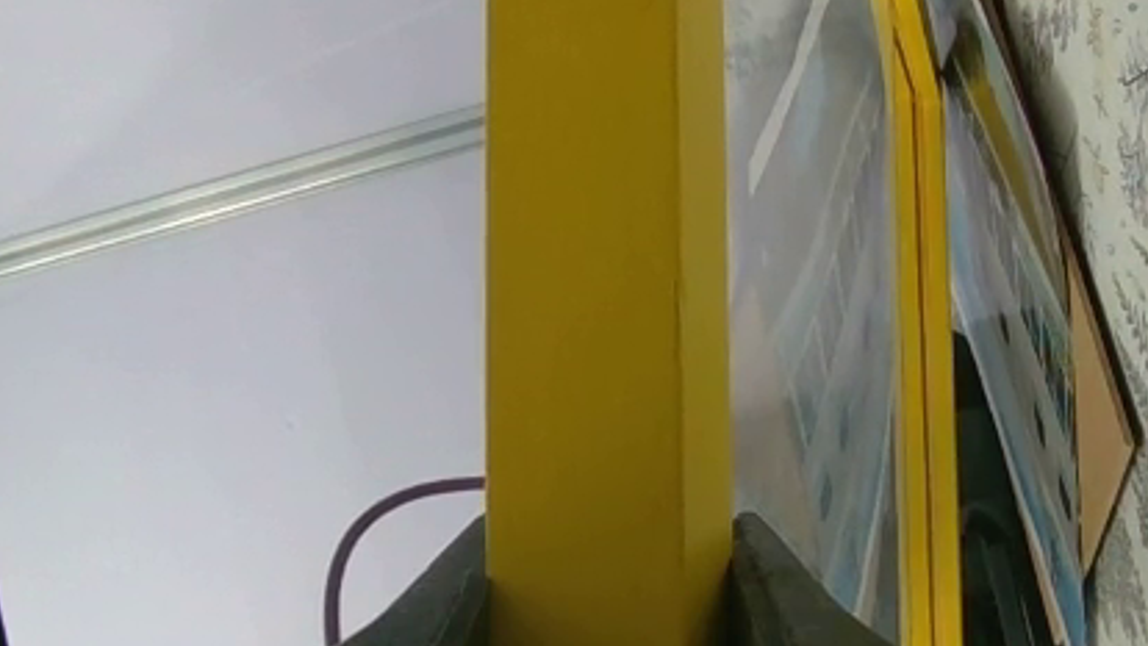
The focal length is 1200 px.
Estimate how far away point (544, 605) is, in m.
0.111
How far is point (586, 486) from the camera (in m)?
0.112
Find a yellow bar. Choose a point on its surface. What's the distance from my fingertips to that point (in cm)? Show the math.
Where the fingertips would meet: pixel (618, 530), depth ≈ 14.9 cm
Yellow bar: pixel (608, 62), depth ≈ 11.4 cm
Forward = object depth − fingertip depth = 11.4 − 14.9 = -3.5 cm
Right of the fingertips ≈ -0.1 cm
Down from the fingertips ≈ -4.9 cm
Straight-line distance = √(forward² + right² + down²) = √((-3.5)² + (-0.1)² + (-4.9)²) = 6.0 cm
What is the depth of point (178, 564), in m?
1.125
